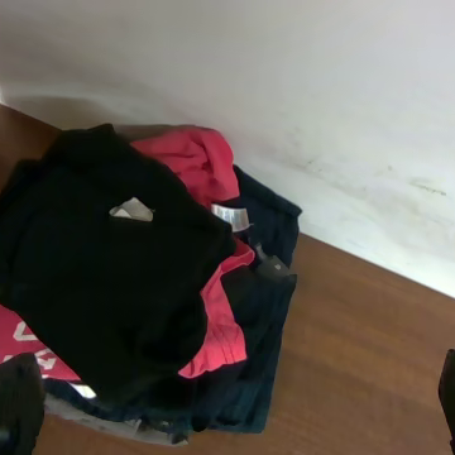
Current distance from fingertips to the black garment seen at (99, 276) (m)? 0.240
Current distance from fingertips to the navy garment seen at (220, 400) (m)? 0.304
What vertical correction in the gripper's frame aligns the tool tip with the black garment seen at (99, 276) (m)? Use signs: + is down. 0.096
